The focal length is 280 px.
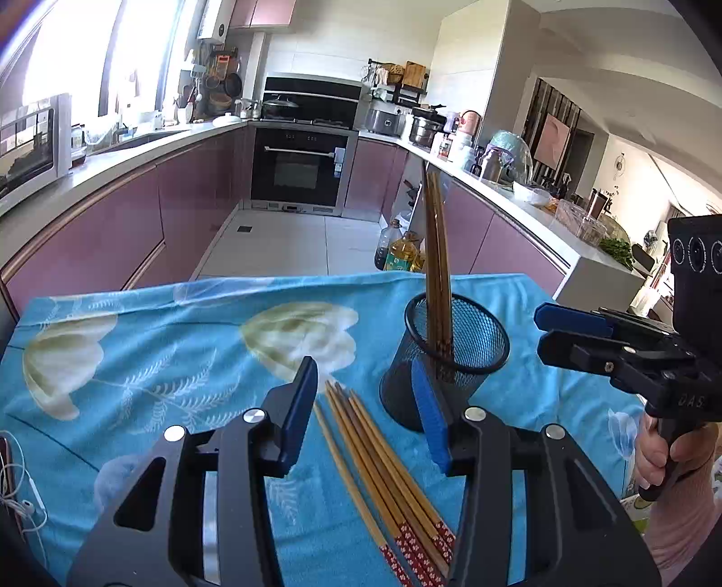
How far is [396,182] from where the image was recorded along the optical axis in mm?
2125

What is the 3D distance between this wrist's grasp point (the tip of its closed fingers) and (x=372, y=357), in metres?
0.160

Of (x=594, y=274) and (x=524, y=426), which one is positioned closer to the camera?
(x=524, y=426)

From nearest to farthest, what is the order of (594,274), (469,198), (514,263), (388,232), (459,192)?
(594,274) < (514,263) < (469,198) < (459,192) < (388,232)

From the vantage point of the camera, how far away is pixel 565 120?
2.480 m

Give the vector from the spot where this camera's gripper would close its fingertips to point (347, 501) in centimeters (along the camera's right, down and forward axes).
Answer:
(-1.2, 12.1, 3.2)

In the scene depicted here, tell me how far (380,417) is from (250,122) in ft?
7.514

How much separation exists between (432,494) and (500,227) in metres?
0.931

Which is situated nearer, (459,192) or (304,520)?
(304,520)

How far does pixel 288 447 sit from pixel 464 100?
2221mm

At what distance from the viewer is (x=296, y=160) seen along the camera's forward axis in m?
2.034

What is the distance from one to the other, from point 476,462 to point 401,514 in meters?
0.157

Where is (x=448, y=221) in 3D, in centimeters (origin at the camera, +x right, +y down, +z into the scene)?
(41.7, -34.6, 130.3)

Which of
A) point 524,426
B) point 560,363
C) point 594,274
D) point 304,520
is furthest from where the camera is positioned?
point 594,274

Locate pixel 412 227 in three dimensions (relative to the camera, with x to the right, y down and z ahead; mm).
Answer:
(323, -424, 1790)

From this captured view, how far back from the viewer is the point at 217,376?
0.222m

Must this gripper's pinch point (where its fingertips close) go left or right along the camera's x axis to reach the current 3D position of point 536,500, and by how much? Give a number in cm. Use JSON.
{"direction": "right", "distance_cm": 4.6}

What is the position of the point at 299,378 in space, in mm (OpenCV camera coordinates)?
(-24, 33, 100)

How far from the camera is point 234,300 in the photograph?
0.295m

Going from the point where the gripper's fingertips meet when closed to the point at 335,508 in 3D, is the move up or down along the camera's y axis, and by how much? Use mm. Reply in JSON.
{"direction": "down", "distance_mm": 123}

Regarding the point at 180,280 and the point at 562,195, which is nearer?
the point at 180,280

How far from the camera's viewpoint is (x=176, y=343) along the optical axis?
23.4 cm

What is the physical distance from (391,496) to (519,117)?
12.243 feet

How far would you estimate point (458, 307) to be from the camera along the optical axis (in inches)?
9.49

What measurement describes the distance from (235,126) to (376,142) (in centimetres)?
111.2

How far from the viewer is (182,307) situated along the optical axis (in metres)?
0.267

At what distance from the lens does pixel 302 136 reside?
75.59 inches
